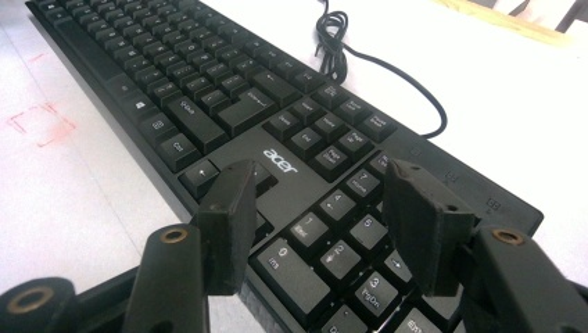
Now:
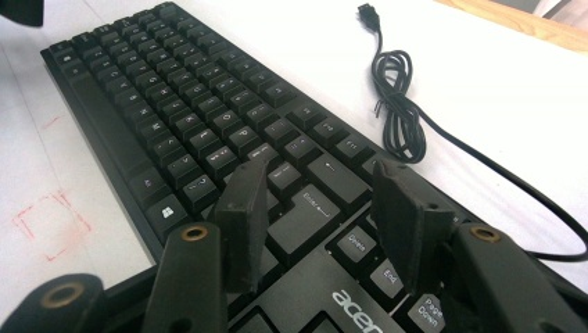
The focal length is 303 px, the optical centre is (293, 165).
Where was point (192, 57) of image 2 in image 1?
[164, 8]
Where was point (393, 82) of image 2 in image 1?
[333, 35]
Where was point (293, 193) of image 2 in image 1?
[241, 95]
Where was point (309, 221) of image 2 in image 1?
[251, 108]
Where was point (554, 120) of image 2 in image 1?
[456, 64]
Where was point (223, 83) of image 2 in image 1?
[190, 26]
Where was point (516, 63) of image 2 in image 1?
[436, 27]
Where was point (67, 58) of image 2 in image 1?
[51, 7]
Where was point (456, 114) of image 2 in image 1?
[382, 58]
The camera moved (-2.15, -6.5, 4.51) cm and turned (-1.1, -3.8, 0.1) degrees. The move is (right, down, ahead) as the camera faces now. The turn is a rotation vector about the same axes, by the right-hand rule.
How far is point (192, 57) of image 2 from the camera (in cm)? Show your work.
In image 1: (164, 8)
Lens distortion: small
Corrected for the turn = (164, 8) rotated by (1.1, 3.8, -0.1) degrees = (186, 5)
Disparity in y = 5 − 57 = -52 px
Pixels from centre = 5 − 165 = -160 px
Depth = (focal length × move down − pixels from centre × move ahead) / disparity = (303 × (-6.5) − (-160) × 4.51) / (-52) = (-1969.5 − (-721.6)) / (-52) = -1247.9 / (-52) = 24.0 cm
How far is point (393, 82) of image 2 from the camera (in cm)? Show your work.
In image 1: (333, 35)
Lens distortion: small
Corrected for the turn = (333, 35) rotated by (1.1, 3.8, -0.1) degrees = (354, 26)
Disparity in y = 26 − 82 = -56 px
Pixels from centre = 26 − 165 = -139 px
Depth = (focal length × move down − pixels from centre × move ahead) / disparity = (303 × (-6.5) − (-139) × 4.51) / (-56) = (-1969.5 − (-626.89)) / (-56) = -1342.61 / (-56) = 24.0 cm
